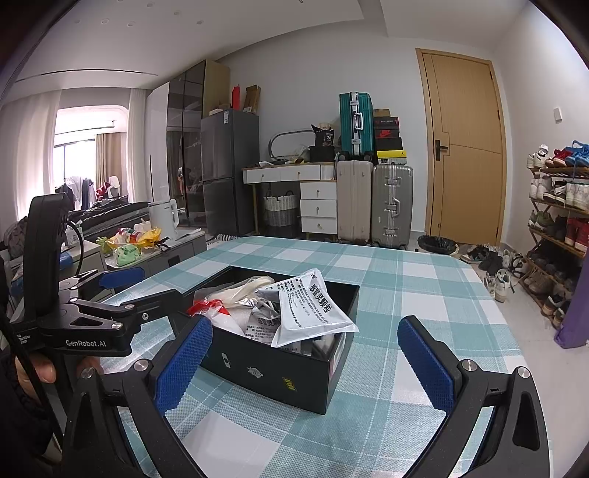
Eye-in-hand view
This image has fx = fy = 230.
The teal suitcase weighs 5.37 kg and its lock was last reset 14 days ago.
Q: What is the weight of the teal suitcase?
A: 5.37 kg
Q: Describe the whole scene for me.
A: A checked cloth covers a table in a bright room, and an open container full of packaging sits on it. Behind it are upright suitcases, a white desk with drawers, a dark fridge and a wooden door. Shelves of shoes line the right side, and part of a second gripper device shows on the left.
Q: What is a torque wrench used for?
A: It is used to tighten a bolt or nut to a set torque.
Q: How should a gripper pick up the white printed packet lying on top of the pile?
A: Pinch it gently by a free edge and lift it slowly so the packaging doesn't tear.
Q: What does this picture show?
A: It shows a gripper's view of an open black box filled with packets on a checked tablecloth, in a room with luggage and shoe racks.
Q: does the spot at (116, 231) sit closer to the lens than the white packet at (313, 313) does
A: No
